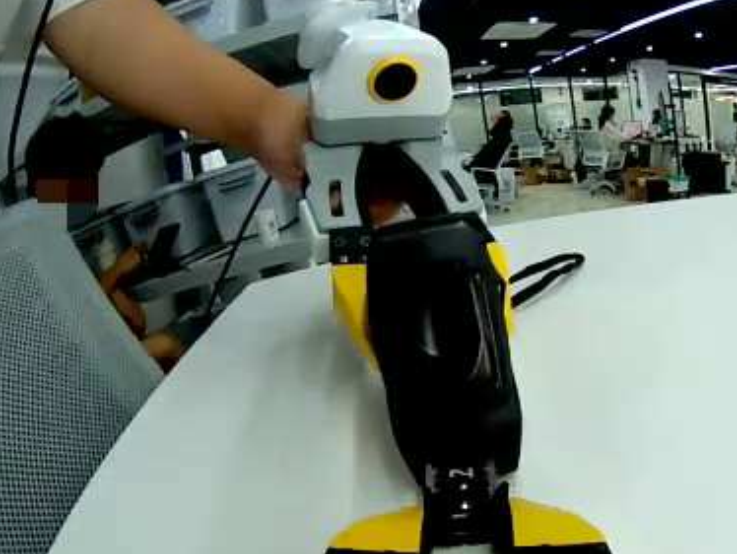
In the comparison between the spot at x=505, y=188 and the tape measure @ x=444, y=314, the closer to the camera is the tape measure @ x=444, y=314.
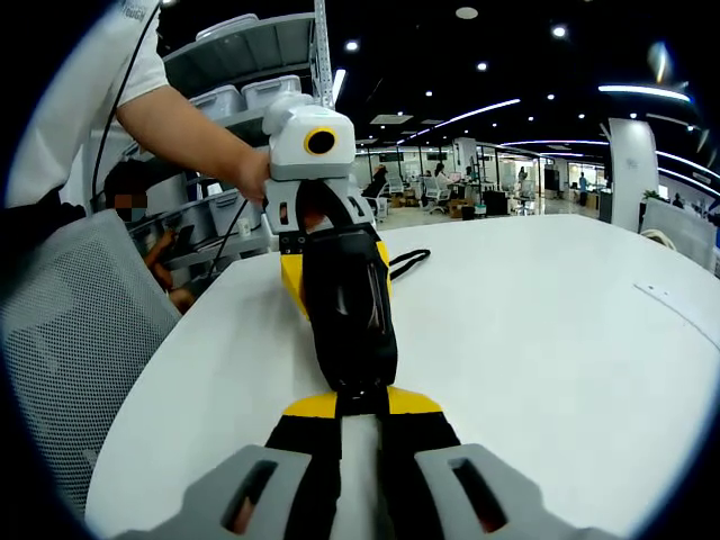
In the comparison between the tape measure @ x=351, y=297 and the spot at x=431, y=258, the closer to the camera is the tape measure @ x=351, y=297.
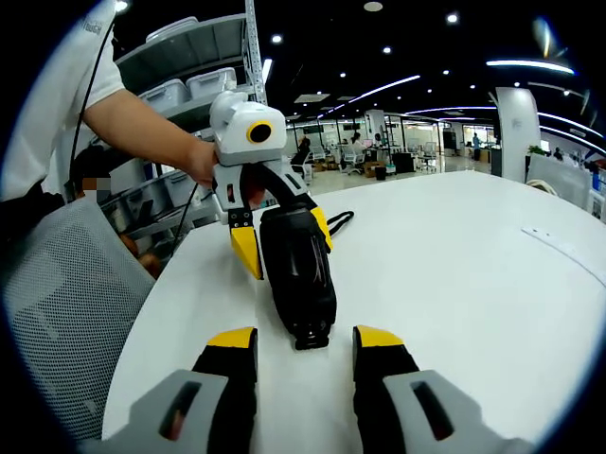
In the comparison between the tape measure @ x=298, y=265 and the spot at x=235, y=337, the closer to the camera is the spot at x=235, y=337.
